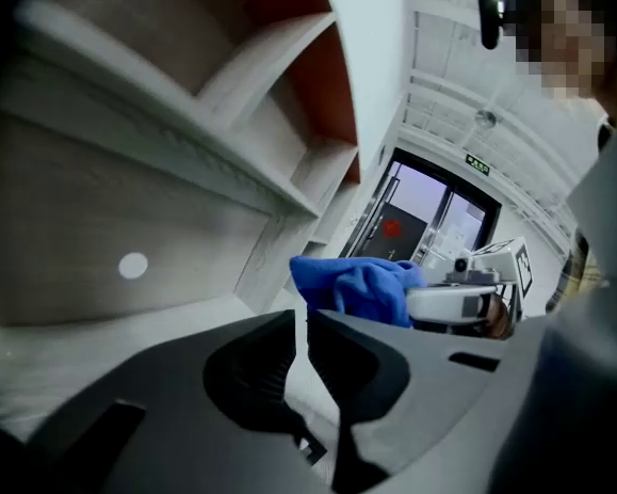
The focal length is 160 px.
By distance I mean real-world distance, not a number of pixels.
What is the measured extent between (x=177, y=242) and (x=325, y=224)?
519mm

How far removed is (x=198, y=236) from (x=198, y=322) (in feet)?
0.652

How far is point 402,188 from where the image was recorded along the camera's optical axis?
7.098ft

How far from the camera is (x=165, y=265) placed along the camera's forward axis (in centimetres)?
24.0

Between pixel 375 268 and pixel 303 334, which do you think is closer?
pixel 375 268

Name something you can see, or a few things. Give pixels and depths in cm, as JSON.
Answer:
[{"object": "cloth", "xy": [356, 288], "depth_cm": 12.0}]

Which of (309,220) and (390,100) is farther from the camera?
(390,100)

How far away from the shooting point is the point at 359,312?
13.0cm

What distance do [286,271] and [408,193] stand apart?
247.8cm

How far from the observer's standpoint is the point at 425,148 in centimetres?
178.9

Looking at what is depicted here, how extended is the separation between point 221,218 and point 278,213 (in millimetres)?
166

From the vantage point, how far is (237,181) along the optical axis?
0.267 meters

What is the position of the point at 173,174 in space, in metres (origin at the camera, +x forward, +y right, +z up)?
(0.169, -0.189, 0.100)

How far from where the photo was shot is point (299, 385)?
0.292 m

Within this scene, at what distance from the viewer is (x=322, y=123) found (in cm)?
34.1

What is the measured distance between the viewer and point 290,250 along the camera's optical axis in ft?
1.372

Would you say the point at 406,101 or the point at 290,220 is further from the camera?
the point at 406,101

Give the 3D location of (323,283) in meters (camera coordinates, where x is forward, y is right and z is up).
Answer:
(0.131, 0.012, -0.030)
